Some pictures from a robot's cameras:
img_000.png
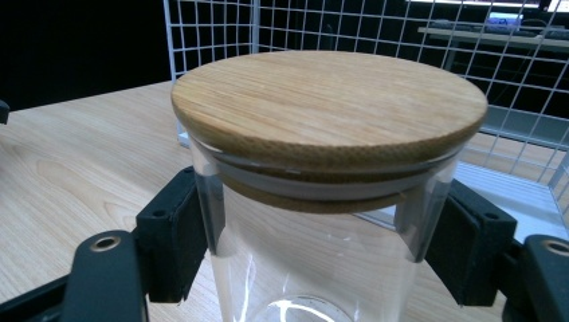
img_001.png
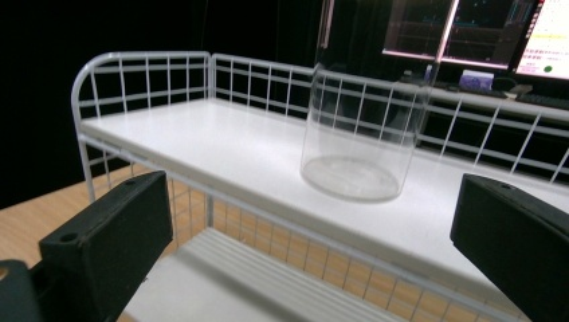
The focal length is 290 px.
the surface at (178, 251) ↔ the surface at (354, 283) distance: 22.7cm
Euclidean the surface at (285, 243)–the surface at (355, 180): 29.8cm
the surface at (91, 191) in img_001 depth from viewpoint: 25.7cm
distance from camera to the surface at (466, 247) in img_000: 7.0cm
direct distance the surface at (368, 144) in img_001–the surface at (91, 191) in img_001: 24.2cm
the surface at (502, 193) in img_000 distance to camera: 28.5cm
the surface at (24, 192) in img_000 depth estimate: 26.5cm
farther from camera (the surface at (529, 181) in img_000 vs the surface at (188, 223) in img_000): The surface at (529, 181) in img_000
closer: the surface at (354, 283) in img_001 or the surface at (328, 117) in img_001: The surface at (328, 117) in img_001
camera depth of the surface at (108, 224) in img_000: 23.5cm
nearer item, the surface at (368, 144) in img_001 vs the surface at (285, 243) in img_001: The surface at (368, 144) in img_001
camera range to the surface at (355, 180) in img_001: 15.3cm
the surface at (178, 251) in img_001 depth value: 36.7cm
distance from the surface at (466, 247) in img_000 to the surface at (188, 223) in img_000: 6.9cm
